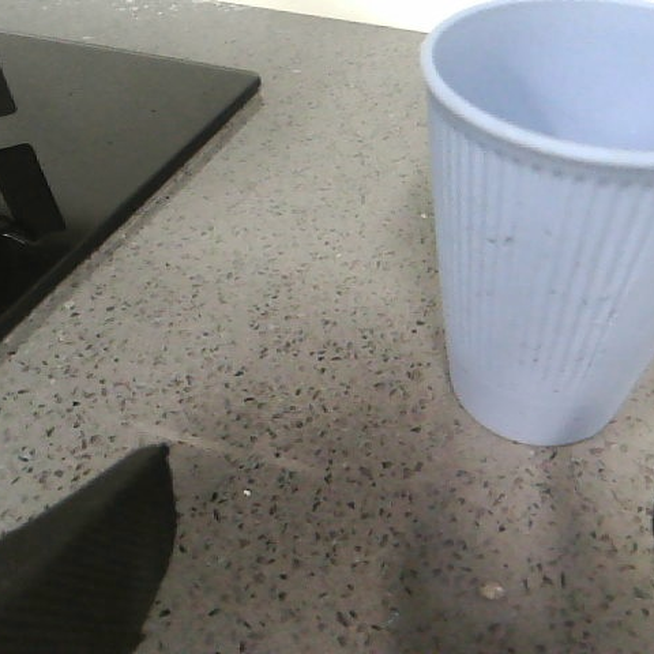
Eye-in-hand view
Relative to the jaws and in their own frame, the pale blue ribbed cup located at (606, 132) is 4.8 cm to the right, 5.2 cm up and 9.2 cm forward.
